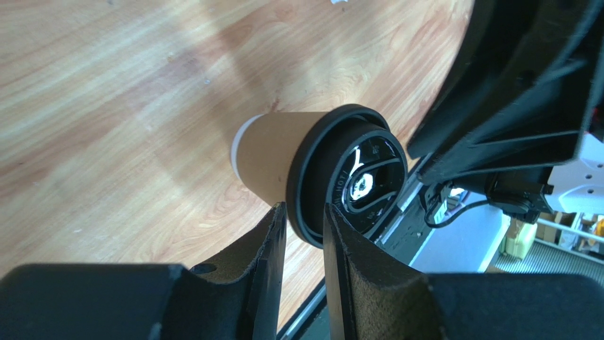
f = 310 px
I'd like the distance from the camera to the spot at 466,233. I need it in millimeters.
About 673 millimeters.

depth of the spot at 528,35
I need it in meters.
About 0.133 meters.

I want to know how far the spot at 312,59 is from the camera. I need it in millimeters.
About 262 millimeters.

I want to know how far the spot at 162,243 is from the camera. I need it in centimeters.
About 21.3 centimeters.

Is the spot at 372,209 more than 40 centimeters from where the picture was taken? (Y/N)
N.

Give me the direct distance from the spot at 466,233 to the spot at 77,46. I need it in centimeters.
About 72.8 centimeters.

